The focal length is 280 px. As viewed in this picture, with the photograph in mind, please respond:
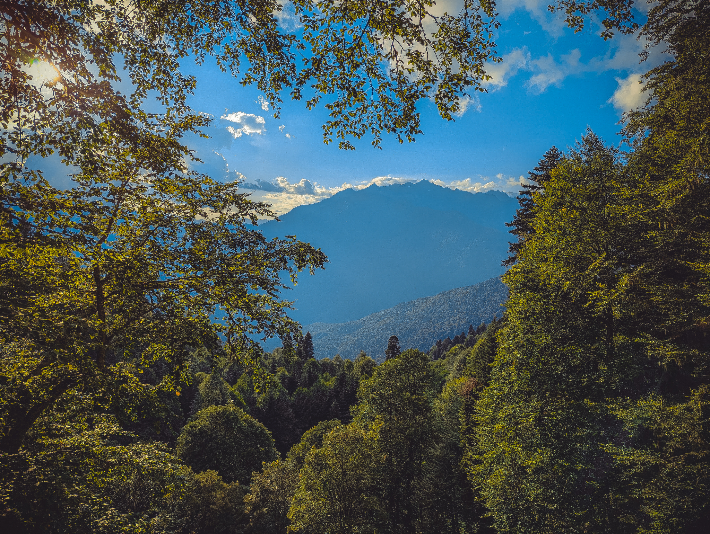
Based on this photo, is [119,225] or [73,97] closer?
[73,97]

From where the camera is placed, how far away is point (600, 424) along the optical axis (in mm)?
10430

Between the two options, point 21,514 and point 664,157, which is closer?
point 21,514

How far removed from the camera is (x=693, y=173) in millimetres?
8148

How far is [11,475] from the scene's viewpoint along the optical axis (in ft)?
13.8

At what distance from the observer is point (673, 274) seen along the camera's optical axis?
1103cm

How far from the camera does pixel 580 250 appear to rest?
11711 mm

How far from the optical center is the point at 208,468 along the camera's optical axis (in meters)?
26.6

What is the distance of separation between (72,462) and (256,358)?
356 centimetres

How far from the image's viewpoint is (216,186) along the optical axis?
529cm

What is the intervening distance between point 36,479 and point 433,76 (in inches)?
335

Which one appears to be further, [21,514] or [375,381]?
[375,381]

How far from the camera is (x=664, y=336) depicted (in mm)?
10680

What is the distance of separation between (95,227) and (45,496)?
4.14m

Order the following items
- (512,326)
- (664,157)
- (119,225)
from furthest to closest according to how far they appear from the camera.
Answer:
(512,326), (664,157), (119,225)

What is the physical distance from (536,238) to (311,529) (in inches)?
769

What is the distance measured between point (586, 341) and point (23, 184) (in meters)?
16.4

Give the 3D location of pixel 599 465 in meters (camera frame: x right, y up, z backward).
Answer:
(9.01, -7.35, -10.34)

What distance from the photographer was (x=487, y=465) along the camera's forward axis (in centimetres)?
1416

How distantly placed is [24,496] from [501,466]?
53.1 ft

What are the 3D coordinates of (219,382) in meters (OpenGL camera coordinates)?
(-20.11, -17.19, -41.53)

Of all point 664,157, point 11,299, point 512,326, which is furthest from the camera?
point 512,326

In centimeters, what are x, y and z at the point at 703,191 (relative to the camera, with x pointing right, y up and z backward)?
(1115, 241, -896)
